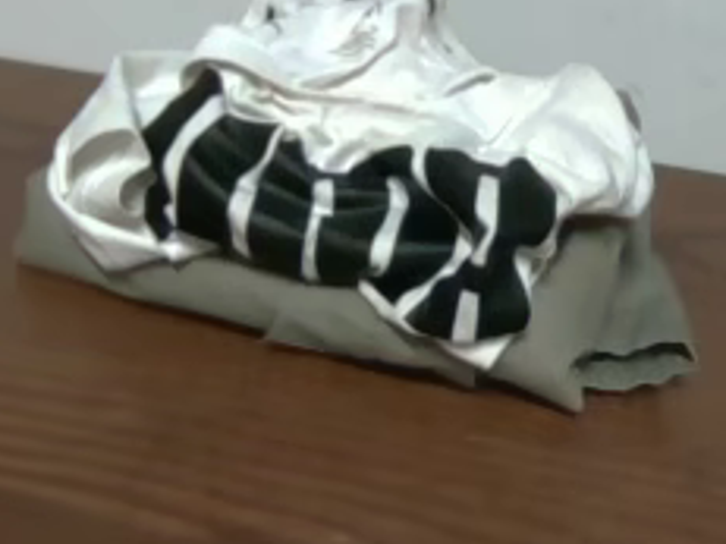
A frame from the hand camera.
The z-distance from the camera to pixel [180, 67] is 40.6 cm.
Pixel [429, 92] has a depth from the camera of 43.0 cm.
The segment joining pixel [429, 92] and pixel [605, 127] has a length of 7.6 cm.
From where the picture was taken, pixel [605, 127] is about 40.1 cm away.
distance from pixel [671, 338] to pixel [212, 438] is roughly 17.9 cm
The photo places pixel [344, 429] at a depth of 37.4 cm.
The distance from the camera to pixel [158, 224] comes out to 40.5 cm.
